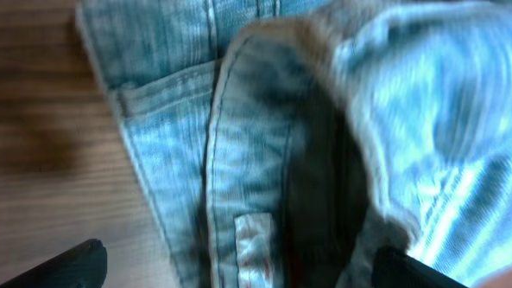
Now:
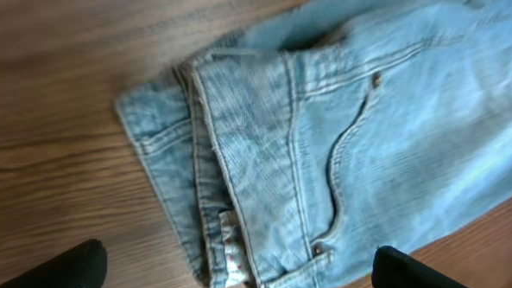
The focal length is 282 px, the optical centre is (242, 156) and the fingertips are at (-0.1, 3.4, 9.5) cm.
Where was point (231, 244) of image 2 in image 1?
[249, 266]
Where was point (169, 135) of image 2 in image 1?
[172, 87]
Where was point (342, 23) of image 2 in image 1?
out of view
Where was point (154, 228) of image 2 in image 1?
[132, 229]
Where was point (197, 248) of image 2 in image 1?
[192, 264]
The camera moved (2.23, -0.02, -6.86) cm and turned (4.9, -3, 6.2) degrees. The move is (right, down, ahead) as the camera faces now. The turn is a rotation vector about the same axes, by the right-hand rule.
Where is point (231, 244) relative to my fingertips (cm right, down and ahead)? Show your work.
In image 1: (249, 266)
Lens distortion: small
Corrected for the turn = (249, 266) rotated by (-4.9, 3, -6.2) degrees = (278, 293)
Disparity in y = 293 − 244 = 49 px
Pixels from centre = 293 − 156 = 137 px
Depth = (focal length × move down − pixels from centre × move ahead) / disparity = (282 × (-0.02) − 137 × (-6.86)) / 49 = (-5.64 − (-939.82)) / 49 = 934.18 / 49 = 19.1 cm
Right of the camera = (x − centre x) × depth / focal length = (231 − 242) × 19.1 / 282 = -0.7 cm
Down from the camera = (y − centre y) × depth / focal length = (244 − 156) × 19.1 / 282 = 6.0 cm
From the fingertips = (right, down, depth) − fingertips = (-0.7, 6.0, 19.1) − (-0.1, 3.4, 9.5) = (-0.6, 2.6, 9.6) cm
Would the fingertips close on that exact spot? no
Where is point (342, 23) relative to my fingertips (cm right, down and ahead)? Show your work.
In image 1: out of view, so can't triangulate
Estimated depth ≈ 20.4 cm
Right of the camera = (x − centre x) × depth / focal length = (342 − 242) × 20.4 / 282 = 7.2 cm
Down from the camera = (y − centre y) × depth / focal length = (23 − 156) × 20.4 / 282 = -9.6 cm
From the fingertips = (right, down, depth) − fingertips = (7.2, -9.6, 20.4) − (-0.1, 3.4, 9.5) = (7.3, -13.0, 10.9) cm
Would the fingertips close on that exact spot? no
